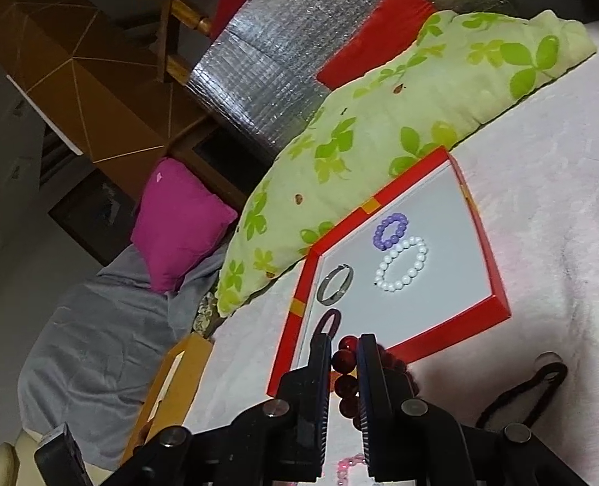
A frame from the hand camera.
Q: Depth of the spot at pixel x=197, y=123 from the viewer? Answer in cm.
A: 115.0 centimetres
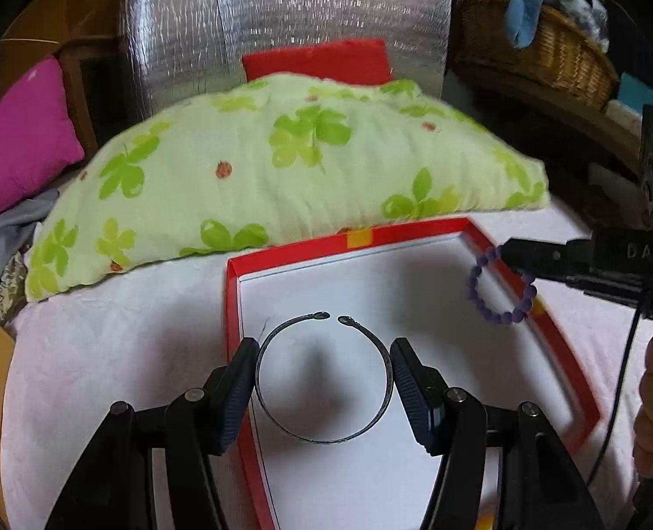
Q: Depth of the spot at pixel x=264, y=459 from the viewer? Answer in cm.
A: 13.6 centimetres
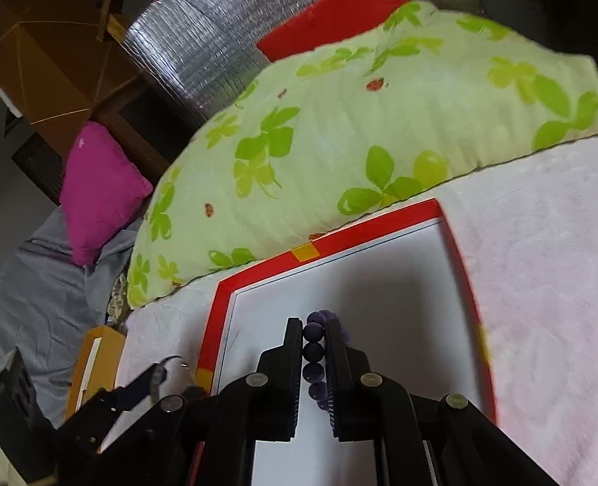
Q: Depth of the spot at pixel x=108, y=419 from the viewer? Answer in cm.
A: 14.8 centimetres
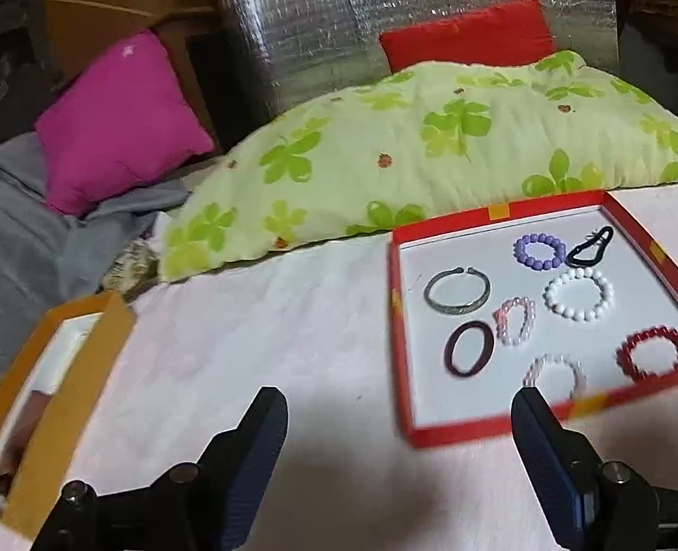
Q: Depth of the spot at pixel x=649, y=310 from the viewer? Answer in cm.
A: 27.4 centimetres
